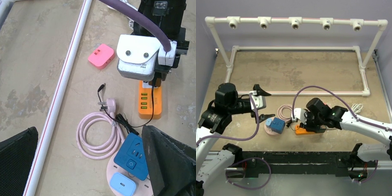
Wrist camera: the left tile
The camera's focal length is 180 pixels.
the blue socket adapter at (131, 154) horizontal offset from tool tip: right: 0.056 meters
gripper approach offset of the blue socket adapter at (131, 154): 0.052 meters
